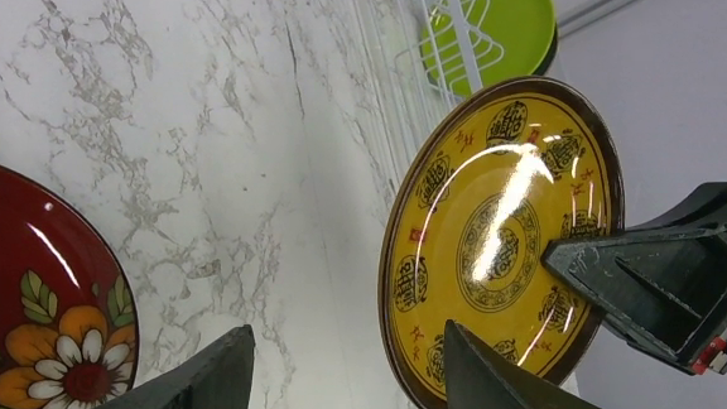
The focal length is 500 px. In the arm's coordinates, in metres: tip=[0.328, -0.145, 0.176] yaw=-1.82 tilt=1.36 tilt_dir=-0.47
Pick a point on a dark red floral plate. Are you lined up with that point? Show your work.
Dark red floral plate: pixel (39, 331)
Spot straight below the gripper: (118, 396)
Offset right in the image ≈ -0.045 m
Offset up in the image ≈ 0.024 m
Image right, in the arm's axes = (cos(yaw), sin(yaw)) = (cos(-1.82), sin(-1.82)) = (-0.247, -0.969)
Image up, in the arm's axes = (-sin(yaw), cos(yaw)) = (0.969, -0.247)
Move = offset right · image right + offset up · image up = -0.045 · (-0.247, -0.969) + 0.024 · (0.969, -0.247) = (0.034, 0.038) m
Target = tip + move = (0.328, -0.145) + (0.034, 0.038) = (0.362, -0.107) m
Distance to move = √(0.034² + 0.038²) = 0.051 m
Lined up (within 0.02 m)? 0.051 ≥ 0.02, so no
